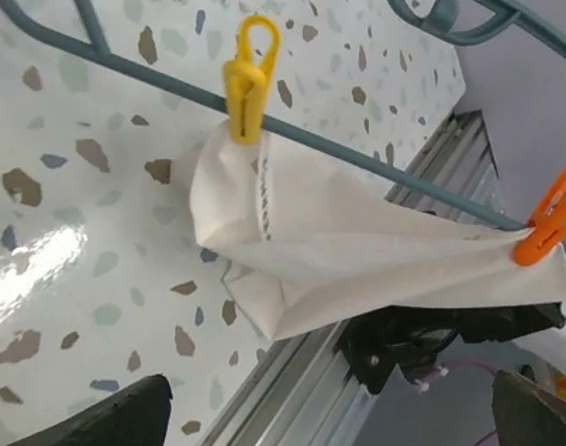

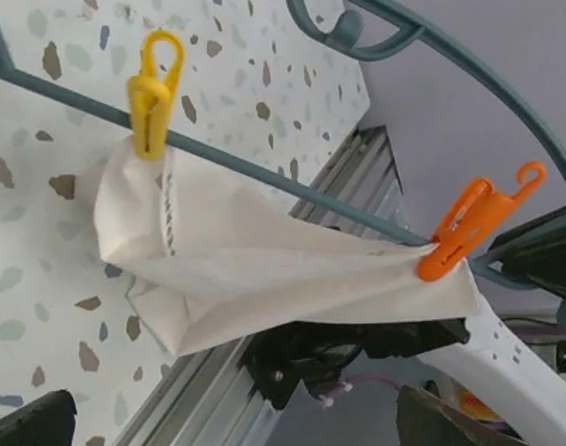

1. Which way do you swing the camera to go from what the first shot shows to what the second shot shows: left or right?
right
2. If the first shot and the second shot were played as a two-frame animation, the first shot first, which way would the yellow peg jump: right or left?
left
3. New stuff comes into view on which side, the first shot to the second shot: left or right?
right
